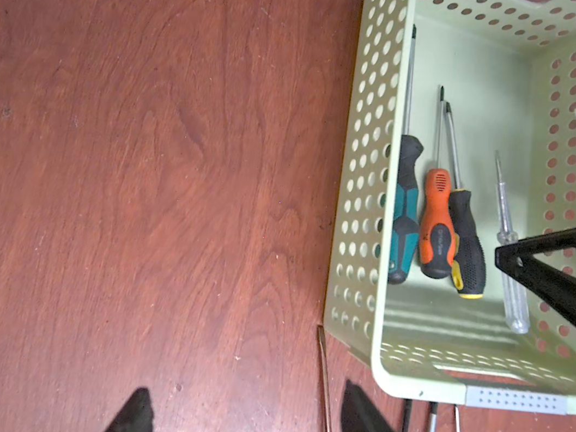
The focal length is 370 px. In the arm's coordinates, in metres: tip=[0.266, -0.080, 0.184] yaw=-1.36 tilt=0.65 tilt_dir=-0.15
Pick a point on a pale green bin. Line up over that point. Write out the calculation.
Pale green bin: pixel (521, 60)
Where the gripper would land: (189, 294)
Error right in the image ≈ 0.319 m
Error up in the image ≈ 0.200 m
Image right, in the arm's axes = (cos(yaw), sin(yaw)) = (cos(-1.36), sin(-1.36)) = (0.209, -0.978)
Image up, in the arm's axes = (-sin(yaw), cos(yaw)) = (0.978, 0.209)
Move = error right * image right + error up * image up = 0.319 * (0.209, -0.978) + 0.200 * (0.978, 0.209) = (0.262, -0.270) m
Goal = tip + move = (0.266, -0.080) + (0.262, -0.270) = (0.528, -0.350) m
Length of the move = sqrt(0.262^2 + (-0.270)^2) = 0.376 m
Already lined up (within 0.02 m)? 0.376 >= 0.02, so no
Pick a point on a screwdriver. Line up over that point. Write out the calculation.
Screwdriver: pixel (438, 241)
Where the gripper would land: (189, 294)
Error right in the image ≈ 0.192 m
Error up in the image ≈ 0.034 m
Image right, in the arm's axes = (cos(yaw), sin(yaw)) = (cos(-1.36), sin(-1.36)) = (0.209, -0.978)
Image up, in the arm's axes = (-sin(yaw), cos(yaw)) = (0.978, 0.209)
Move = error right * image right + error up * image up = 0.192 * (0.209, -0.978) + 0.034 * (0.978, 0.209) = (0.073, -0.181) m
Goal = tip + move = (0.266, -0.080) + (0.073, -0.181) = (0.339, -0.261) m
Length of the move = sqrt(0.073^2 + (-0.181)^2) = 0.195 m
Already lined up (within 0.02 m)? 0.195 >= 0.02, so no
